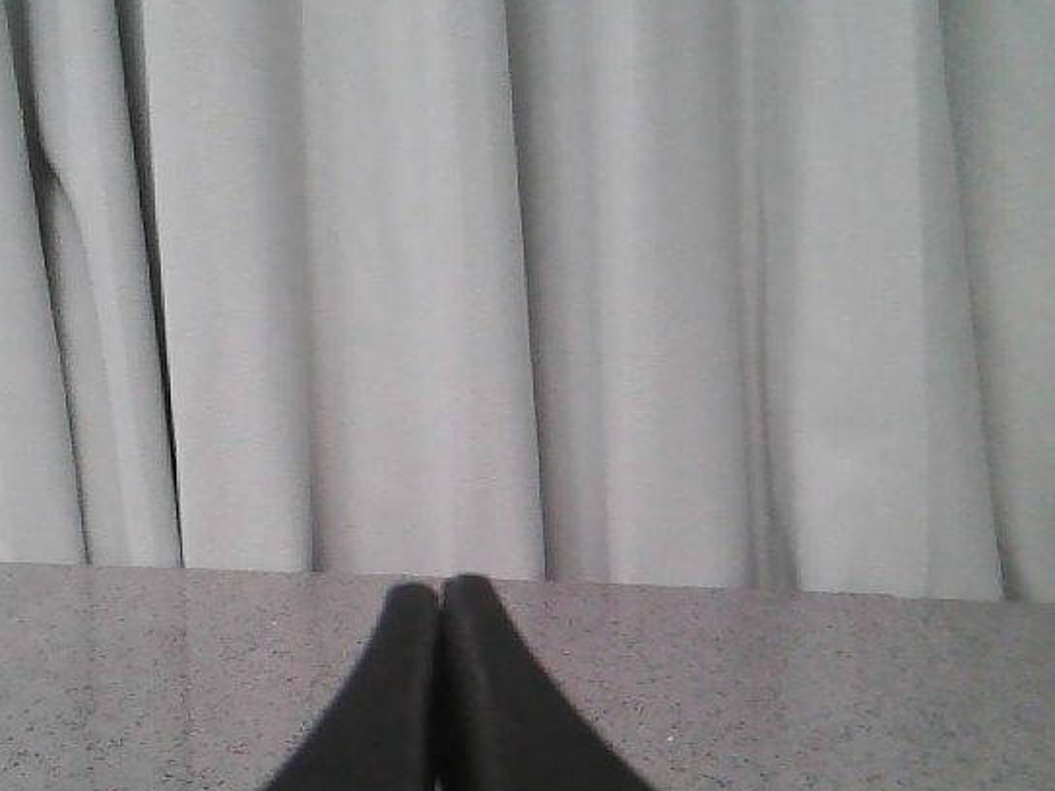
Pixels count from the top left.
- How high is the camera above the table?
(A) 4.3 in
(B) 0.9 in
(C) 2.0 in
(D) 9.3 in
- D
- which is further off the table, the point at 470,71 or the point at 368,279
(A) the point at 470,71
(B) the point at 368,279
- A
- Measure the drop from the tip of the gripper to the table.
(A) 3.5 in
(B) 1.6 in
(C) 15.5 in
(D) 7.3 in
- D
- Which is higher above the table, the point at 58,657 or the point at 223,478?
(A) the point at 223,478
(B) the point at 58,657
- A
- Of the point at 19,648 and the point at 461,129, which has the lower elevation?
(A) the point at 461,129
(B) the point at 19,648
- B
